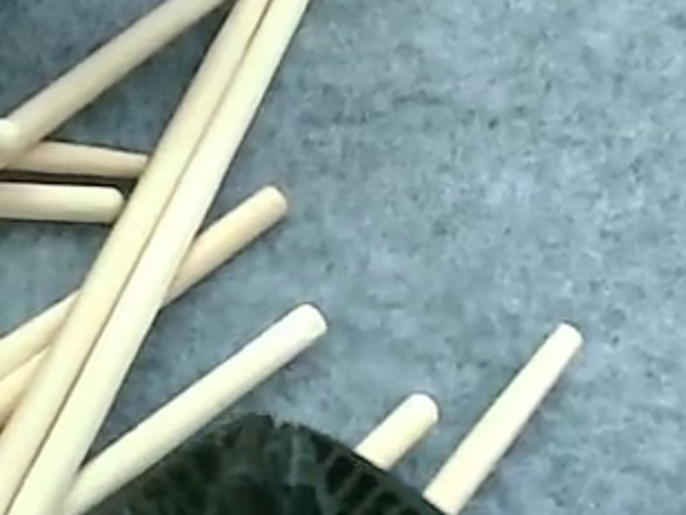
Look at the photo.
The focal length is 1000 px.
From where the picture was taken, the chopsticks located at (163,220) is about 15.1cm away.
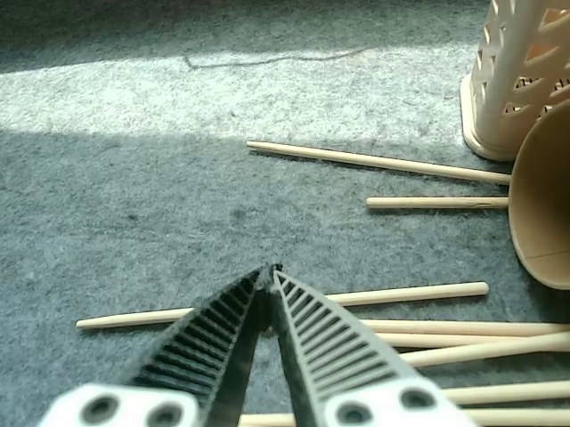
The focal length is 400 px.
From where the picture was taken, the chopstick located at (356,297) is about 18.1cm away.
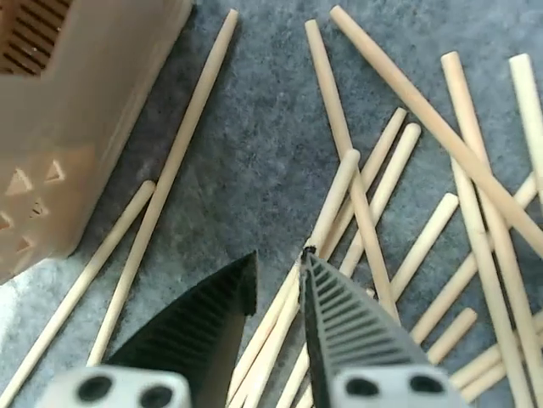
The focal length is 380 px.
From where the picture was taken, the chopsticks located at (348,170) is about 14.3cm away.
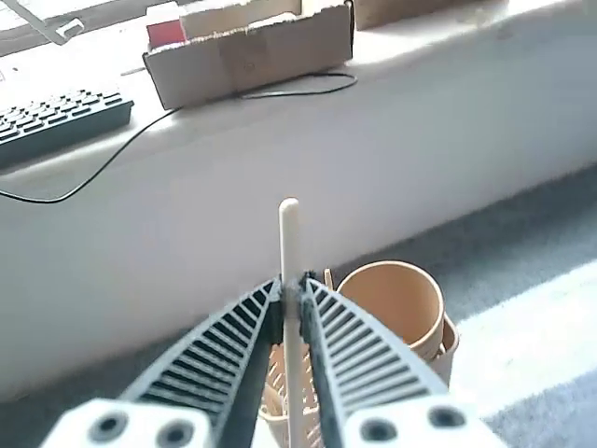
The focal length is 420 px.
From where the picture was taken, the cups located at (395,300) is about 33.0cm away.
